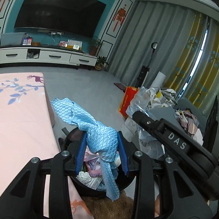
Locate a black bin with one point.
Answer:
[126,183]

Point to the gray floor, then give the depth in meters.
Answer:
[88, 94], 1.315 meters

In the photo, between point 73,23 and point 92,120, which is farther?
point 73,23

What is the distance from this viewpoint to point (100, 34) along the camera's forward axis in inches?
74.50

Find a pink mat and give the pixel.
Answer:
[4, 121]

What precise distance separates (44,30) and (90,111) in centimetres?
175.0

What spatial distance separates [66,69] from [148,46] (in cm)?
169.0

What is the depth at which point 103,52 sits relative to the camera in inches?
90.04

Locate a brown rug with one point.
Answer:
(113, 207)

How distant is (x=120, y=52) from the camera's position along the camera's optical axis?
2.289 m

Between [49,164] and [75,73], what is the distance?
1892mm

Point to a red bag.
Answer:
(127, 101)

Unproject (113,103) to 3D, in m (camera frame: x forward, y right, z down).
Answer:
(1.392, 0.058, -0.076)

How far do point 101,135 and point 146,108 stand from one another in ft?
0.319

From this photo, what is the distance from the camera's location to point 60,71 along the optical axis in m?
1.561

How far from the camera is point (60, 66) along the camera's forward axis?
169.3 centimetres

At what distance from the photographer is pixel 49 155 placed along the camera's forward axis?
191mm

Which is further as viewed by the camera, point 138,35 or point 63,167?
point 138,35

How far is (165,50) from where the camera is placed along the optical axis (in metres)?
1.471

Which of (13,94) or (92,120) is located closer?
(92,120)

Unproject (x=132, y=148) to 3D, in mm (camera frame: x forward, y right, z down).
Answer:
(87, 21, 34)

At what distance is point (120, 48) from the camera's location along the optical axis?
2.264 m
